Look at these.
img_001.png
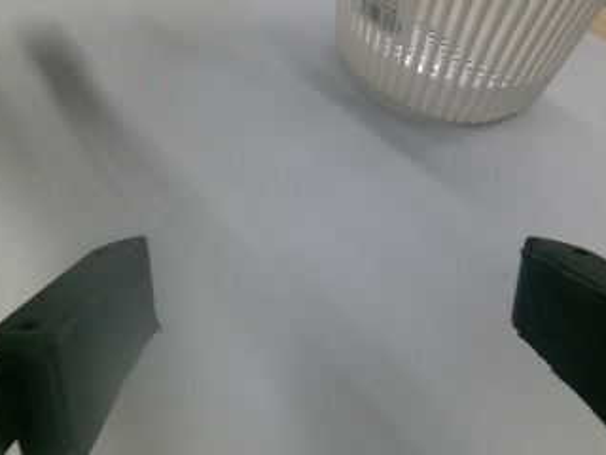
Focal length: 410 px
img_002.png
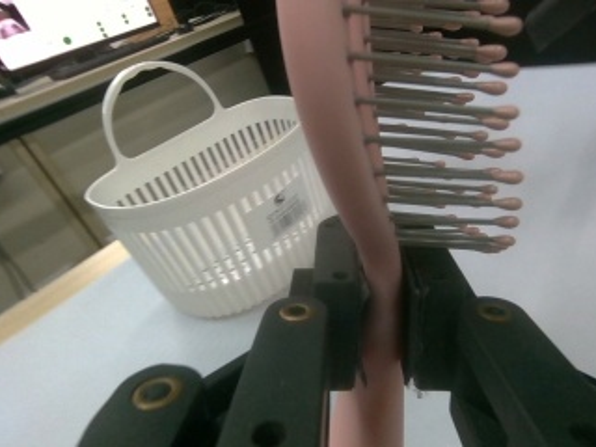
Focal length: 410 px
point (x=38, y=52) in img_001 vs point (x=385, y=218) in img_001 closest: Point (x=385, y=218) in img_001
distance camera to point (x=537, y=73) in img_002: 45.5 cm
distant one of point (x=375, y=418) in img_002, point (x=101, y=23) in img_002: Point (x=101, y=23) in img_002
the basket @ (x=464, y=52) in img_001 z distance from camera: 20.8 cm
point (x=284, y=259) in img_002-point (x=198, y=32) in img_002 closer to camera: Point (x=284, y=259) in img_002
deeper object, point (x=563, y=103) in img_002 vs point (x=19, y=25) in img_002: Point (x=19, y=25) in img_002
